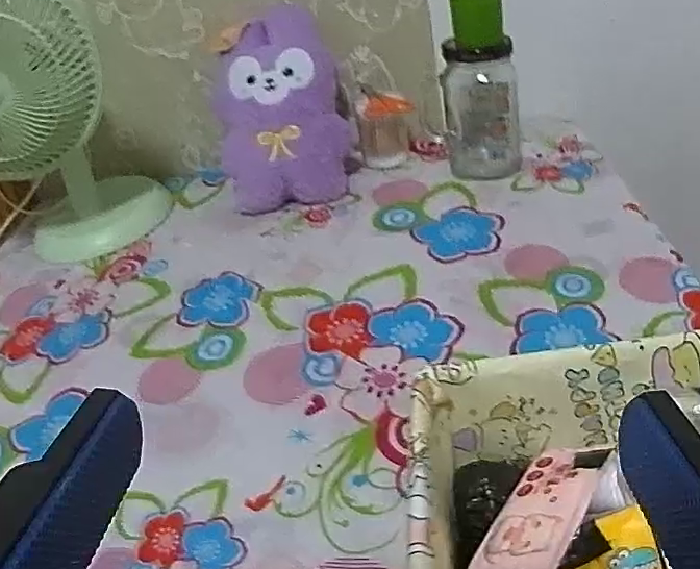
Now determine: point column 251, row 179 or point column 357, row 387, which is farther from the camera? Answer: Point column 251, row 179
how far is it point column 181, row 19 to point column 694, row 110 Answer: 67.2 centimeters
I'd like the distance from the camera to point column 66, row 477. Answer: 8.6 centimeters
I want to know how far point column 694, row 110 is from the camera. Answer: 75.2 centimeters
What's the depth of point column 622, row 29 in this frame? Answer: 69.4 centimeters
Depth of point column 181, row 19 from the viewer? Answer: 69.0 centimeters
